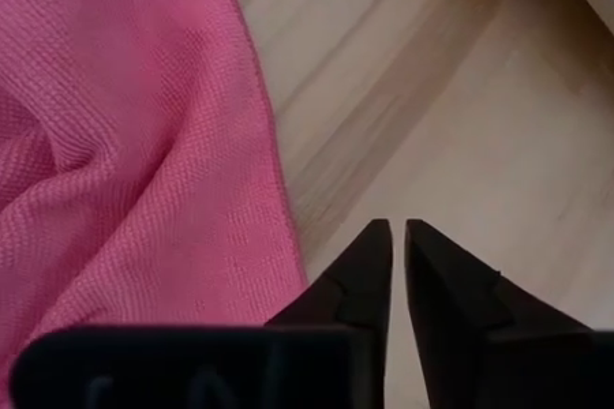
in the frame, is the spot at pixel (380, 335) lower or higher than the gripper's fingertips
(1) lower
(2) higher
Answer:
1
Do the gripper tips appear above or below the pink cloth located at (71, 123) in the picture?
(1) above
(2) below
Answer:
2
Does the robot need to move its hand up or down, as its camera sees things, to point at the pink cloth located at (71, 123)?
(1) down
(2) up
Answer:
2
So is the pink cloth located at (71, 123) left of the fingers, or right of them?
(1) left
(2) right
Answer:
1
